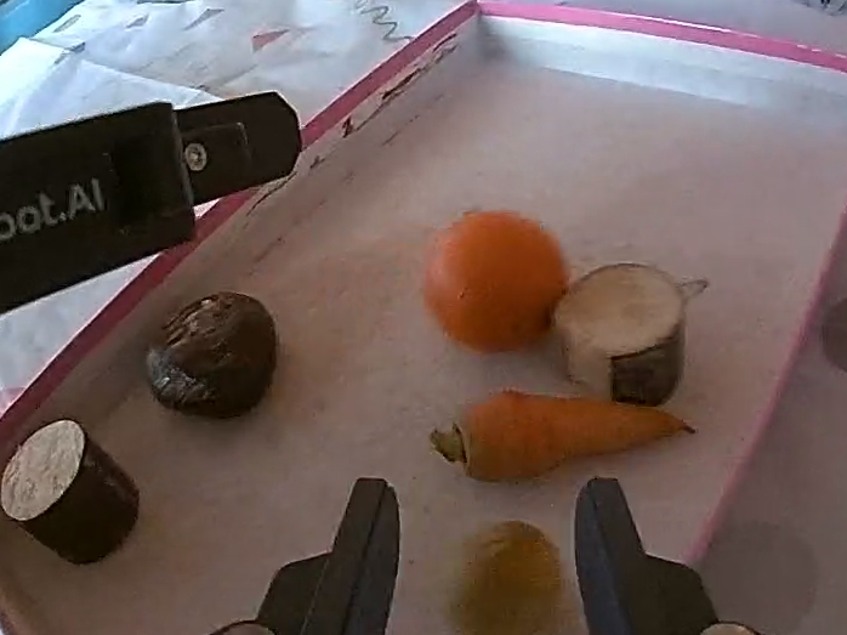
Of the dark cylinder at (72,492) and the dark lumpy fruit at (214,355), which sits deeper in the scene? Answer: The dark lumpy fruit
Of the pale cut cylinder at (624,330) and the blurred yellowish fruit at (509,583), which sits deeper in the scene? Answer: The pale cut cylinder
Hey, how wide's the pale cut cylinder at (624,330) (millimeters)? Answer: Roughly 33 millimeters
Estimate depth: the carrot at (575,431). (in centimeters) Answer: Roughly 17.5 centimeters
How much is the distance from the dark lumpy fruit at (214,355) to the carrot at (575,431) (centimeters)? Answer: Roughly 10.3 centimeters
